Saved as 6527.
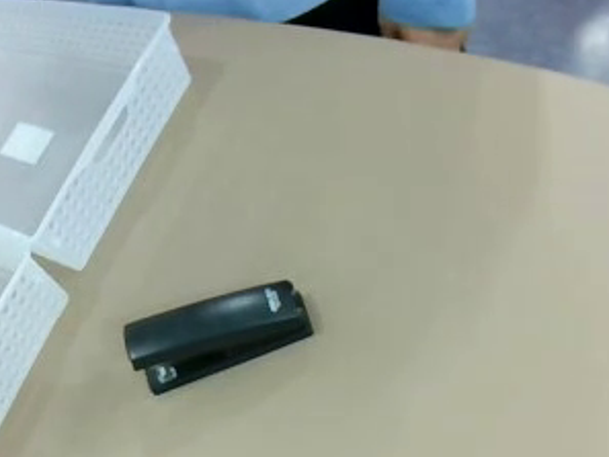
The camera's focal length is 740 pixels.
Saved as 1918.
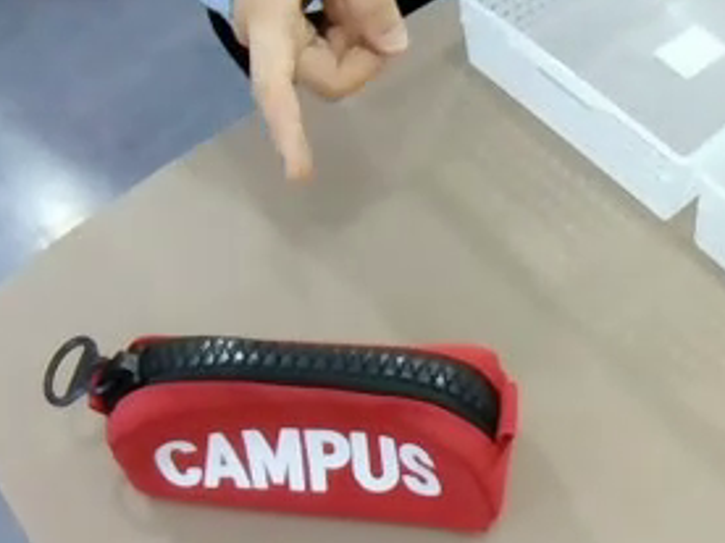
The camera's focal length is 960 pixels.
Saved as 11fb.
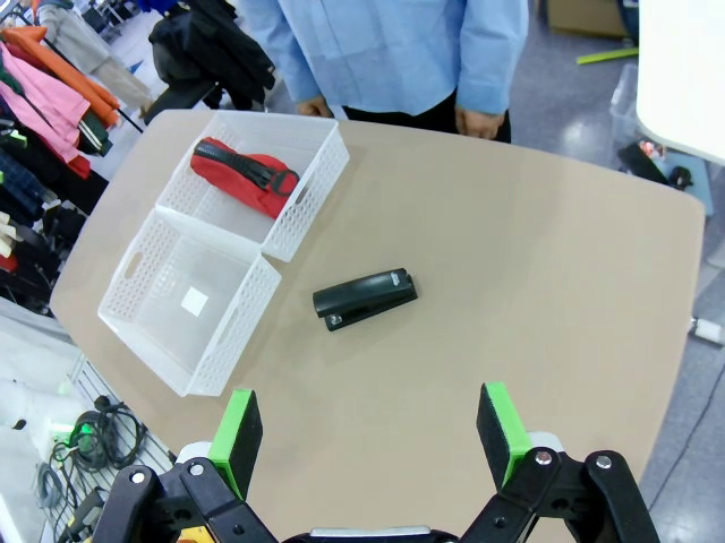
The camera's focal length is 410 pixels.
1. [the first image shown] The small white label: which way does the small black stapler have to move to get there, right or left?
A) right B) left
B
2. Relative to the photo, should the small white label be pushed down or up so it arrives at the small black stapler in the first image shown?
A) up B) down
B
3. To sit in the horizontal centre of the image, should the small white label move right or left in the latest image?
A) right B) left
A
